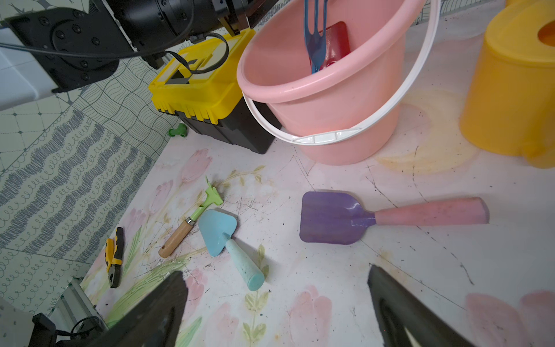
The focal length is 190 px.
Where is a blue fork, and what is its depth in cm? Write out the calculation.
Pixel: (315, 41)
Opposite edges: (304, 36), (325, 36)
Span in pixels = 325 − 304 = 21 px
Physical span ≈ 3.3 cm
Depth = focal length × physical span ÷ span in pixels = 190 × 3.3 ÷ 21 = 29.9 cm
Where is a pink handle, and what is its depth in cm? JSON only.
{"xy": [463, 211], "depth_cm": 19.7}
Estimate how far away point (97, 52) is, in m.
0.188
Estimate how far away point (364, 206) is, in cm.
27.7
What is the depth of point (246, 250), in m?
0.333
